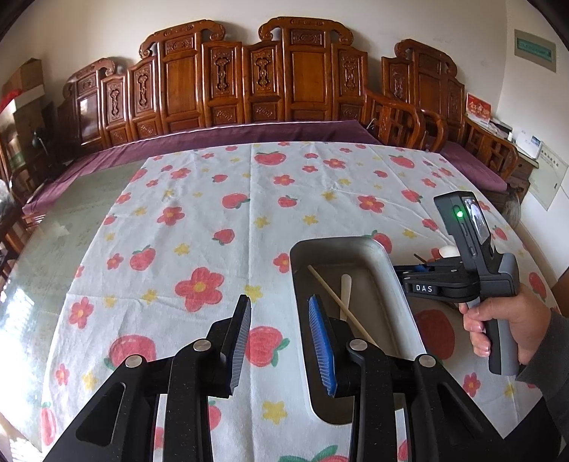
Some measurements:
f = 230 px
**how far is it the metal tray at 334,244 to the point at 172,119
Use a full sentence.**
Taking depth into account, the metal tray at 334,244 and the point at 172,119 are 1260 millimetres apart.

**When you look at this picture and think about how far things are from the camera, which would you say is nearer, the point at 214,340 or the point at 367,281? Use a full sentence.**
Between the point at 214,340 and the point at 367,281, the one more in the foreground is the point at 214,340.

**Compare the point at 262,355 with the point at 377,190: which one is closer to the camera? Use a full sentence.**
Of the point at 262,355 and the point at 377,190, the one in front from the camera's view is the point at 262,355.

